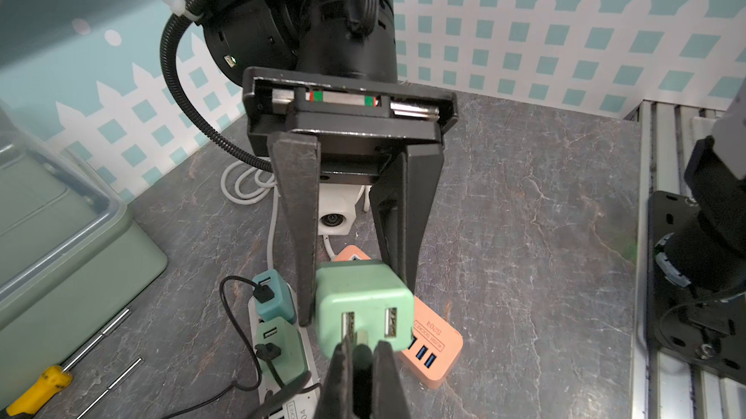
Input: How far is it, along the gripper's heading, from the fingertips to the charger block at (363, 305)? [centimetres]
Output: around 2.5 cm
